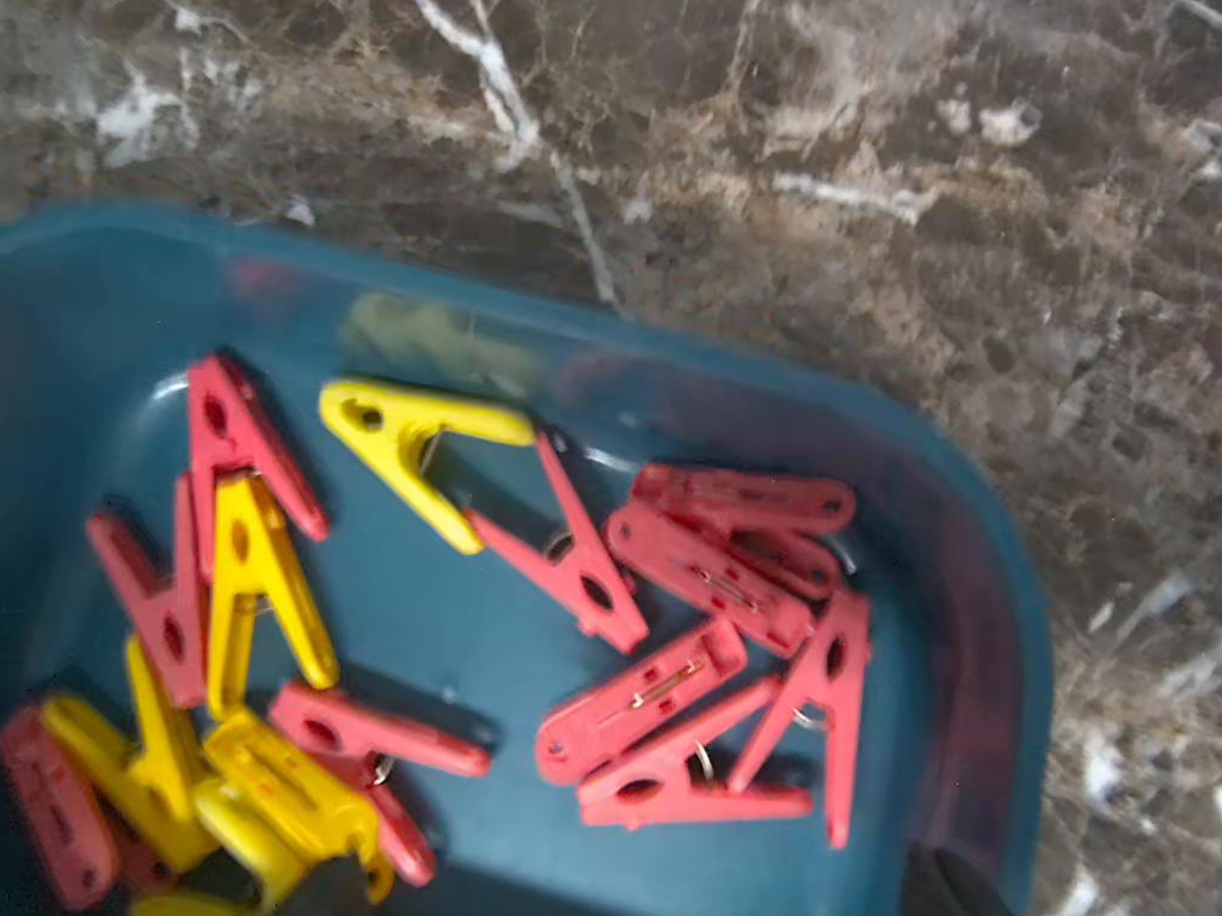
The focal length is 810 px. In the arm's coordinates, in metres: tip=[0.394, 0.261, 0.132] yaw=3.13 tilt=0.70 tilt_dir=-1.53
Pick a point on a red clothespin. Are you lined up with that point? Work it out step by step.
Red clothespin: pixel (607, 718)
Spot straight below the gripper: (645, 758)
Offset right in the image ≈ -0.010 m
Offset up in the image ≈ 0.008 m
Image right, in the arm's axes = (cos(yaw), sin(yaw)) = (cos(3.13), sin(3.13)) = (-1.000, 0.012)
Image up, in the arm's axes = (-sin(yaw), cos(yaw)) = (-0.012, -1.000)
Move = offset right × image right + offset up × image up = -0.010 × (-1.000, 0.012) + 0.008 × (-0.012, -1.000) = (0.010, -0.008) m
New position = tip + move = (0.394, 0.261) + (0.010, -0.008) = (0.404, 0.253) m
Distance to move = √(0.010² + (-0.008)²) = 0.013 m
Lined up (within 0.02 m)? 0.013 < 0.02, so yes
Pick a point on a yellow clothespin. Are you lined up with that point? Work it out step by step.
Yellow clothespin: pixel (385, 419)
Spot straight below the gripper: (645, 758)
Offset right in the image ≈ -0.071 m
Offset up in the image ≈ 0.079 m
Image right, in the arm's axes = (cos(yaw), sin(yaw)) = (cos(3.13), sin(3.13)) = (-1.000, 0.012)
Image up, in the arm's axes = (-sin(yaw), cos(yaw)) = (-0.012, -1.000)
Move = offset right × image right + offset up × image up = -0.071 × (-1.000, 0.012) + 0.079 × (-0.012, -1.000) = (0.070, -0.080) m
New position = tip + move = (0.394, 0.261) + (0.070, -0.080) = (0.464, 0.181) m
Distance to move = √(0.070² + (-0.080)²) = 0.106 m
Lined up (within 0.02 m)? 0.106 ≥ 0.02, so no
